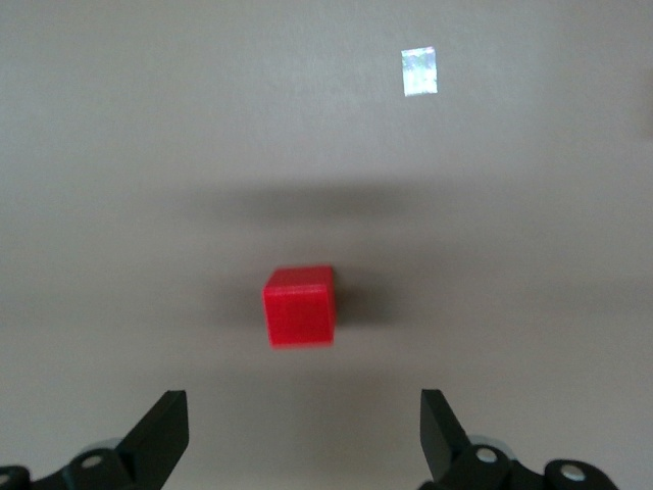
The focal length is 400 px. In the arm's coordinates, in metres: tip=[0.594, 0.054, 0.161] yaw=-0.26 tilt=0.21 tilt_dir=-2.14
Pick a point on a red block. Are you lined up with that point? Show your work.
Red block: pixel (298, 293)
Going straight down, the gripper lands at: (327, 284)
Offset right in the picture ≈ -0.020 m
Offset up in the picture ≈ -0.003 m
Picture right, in the arm's axes = (cos(yaw), sin(yaw)) = (cos(-0.26), sin(-0.26)) = (0.966, -0.257)
Picture up, in the arm's axes = (-sin(yaw), cos(yaw)) = (0.257, 0.966)
Move = offset right × picture right + offset up × picture up = -0.020 × (0.966, -0.257) + (-0.003) × (0.257, 0.966) = (-0.020, 0.002) m
Target = tip + move = (0.594, 0.054) + (-0.020, 0.002) = (0.574, 0.056) m
Length of the move = √((-0.020)² + 0.002²) = 0.02010 m
Lined up (within 0.02 m)? 0.02010 ≥ 0.02, so no
